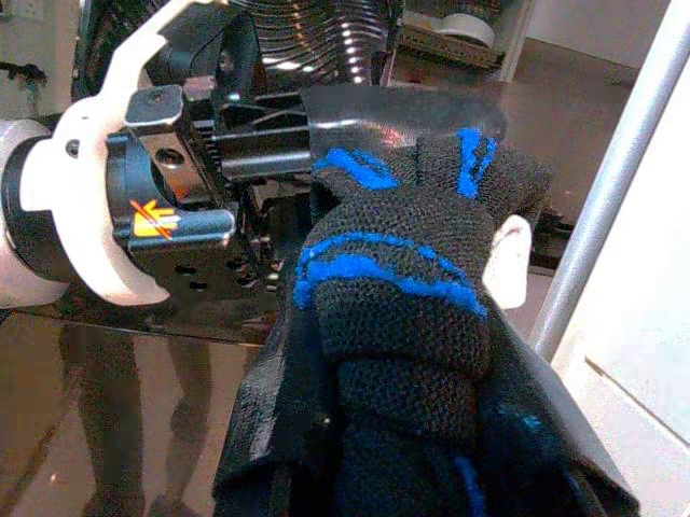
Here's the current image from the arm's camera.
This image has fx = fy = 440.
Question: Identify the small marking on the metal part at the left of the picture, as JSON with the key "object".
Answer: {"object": "hand warning symbol with a red line through it"}

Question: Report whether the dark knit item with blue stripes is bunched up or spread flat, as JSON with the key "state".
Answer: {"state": "bunched up"}

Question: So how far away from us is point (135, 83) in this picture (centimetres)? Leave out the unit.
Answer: 12.2

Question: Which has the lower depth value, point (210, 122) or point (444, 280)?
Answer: point (444, 280)

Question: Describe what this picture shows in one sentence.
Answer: A close-up from a robot's wrist shows a black and white mechanical gripper beside a dark knit fabric item with blue stripes, with a shiny floor and white surfaces around it.

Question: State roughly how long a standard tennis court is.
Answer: A standard tennis court is about 23.8 metres (78 feet) long.

